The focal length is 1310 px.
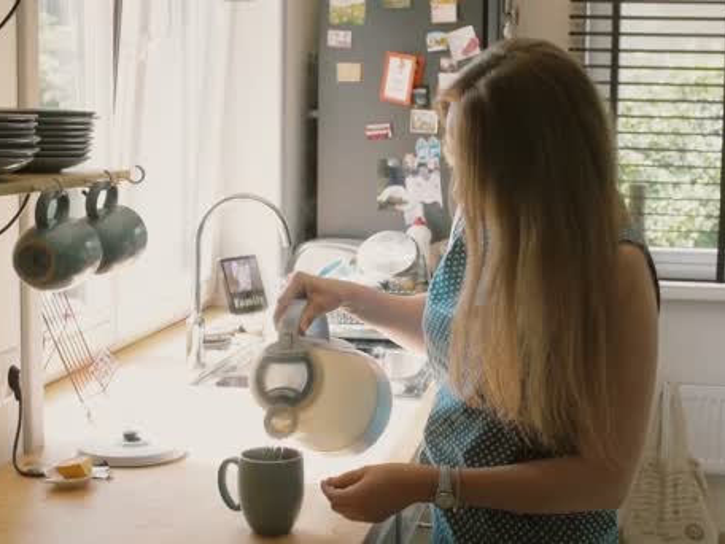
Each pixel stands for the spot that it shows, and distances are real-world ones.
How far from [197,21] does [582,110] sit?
2.16 metres

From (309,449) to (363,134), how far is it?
2028 millimetres

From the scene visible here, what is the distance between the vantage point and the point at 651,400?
1647mm

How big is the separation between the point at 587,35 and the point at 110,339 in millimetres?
1986

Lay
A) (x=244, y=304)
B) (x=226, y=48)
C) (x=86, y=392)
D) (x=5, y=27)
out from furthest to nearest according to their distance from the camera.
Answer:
(x=226, y=48) → (x=244, y=304) → (x=86, y=392) → (x=5, y=27)

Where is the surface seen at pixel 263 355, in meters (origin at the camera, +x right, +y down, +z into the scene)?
(-0.14, 0.12, 1.92)

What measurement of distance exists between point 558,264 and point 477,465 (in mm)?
349

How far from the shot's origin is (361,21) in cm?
381

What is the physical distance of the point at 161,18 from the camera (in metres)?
3.24

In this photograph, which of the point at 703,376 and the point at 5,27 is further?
the point at 703,376

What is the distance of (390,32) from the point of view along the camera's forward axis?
12.5 feet

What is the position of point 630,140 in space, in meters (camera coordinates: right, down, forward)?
(0.88, -0.43, 4.31)

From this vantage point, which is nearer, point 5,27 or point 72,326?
point 5,27

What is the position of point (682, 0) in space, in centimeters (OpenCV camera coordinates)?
(103, -87, 420)

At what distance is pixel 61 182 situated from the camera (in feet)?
5.60

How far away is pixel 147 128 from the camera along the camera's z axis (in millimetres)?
3187

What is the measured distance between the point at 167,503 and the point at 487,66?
768 mm

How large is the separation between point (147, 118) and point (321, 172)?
0.84m

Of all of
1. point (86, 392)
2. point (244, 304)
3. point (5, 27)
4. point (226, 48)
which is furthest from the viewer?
point (226, 48)

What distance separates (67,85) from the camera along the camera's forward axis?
2.76m

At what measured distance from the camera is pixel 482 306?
65.2 inches

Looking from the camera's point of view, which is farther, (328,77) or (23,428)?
(328,77)

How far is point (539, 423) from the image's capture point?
5.34ft
